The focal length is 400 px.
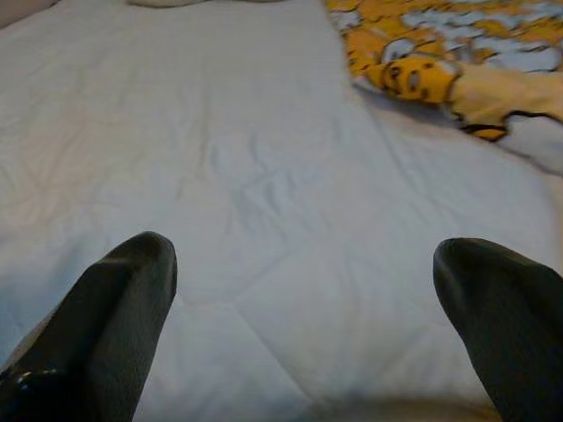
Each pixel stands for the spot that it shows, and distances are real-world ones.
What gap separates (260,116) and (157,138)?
140 millimetres

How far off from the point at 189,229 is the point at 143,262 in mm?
296

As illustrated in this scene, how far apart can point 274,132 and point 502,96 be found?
270 mm

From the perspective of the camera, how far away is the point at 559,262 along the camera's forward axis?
330 mm

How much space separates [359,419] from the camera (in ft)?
0.990

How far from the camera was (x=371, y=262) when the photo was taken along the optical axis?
339 millimetres

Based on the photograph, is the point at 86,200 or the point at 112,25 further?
the point at 112,25

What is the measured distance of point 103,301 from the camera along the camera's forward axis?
0.066 meters

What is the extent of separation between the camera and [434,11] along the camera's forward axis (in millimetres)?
942

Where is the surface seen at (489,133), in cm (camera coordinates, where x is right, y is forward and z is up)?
(24.3, 46.6, 9.1)

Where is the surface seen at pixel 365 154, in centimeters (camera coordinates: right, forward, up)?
(9.7, 46.1, 6.4)

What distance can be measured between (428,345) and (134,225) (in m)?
0.278

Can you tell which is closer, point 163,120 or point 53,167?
point 53,167

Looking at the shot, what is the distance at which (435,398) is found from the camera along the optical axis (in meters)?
0.294

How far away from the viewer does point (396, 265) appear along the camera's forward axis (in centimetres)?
33.7

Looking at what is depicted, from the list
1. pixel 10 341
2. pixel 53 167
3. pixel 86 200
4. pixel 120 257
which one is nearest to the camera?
pixel 120 257

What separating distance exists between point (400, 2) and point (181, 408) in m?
1.060

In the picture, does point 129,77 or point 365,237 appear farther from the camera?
point 129,77

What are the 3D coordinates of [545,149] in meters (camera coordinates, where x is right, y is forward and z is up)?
(0.280, 0.423, 0.066)

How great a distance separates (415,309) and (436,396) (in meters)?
0.064

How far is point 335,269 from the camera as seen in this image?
0.335 m

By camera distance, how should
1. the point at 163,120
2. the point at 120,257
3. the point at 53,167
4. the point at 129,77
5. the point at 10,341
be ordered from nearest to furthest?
1. the point at 120,257
2. the point at 10,341
3. the point at 53,167
4. the point at 163,120
5. the point at 129,77

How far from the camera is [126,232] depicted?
1.215 feet
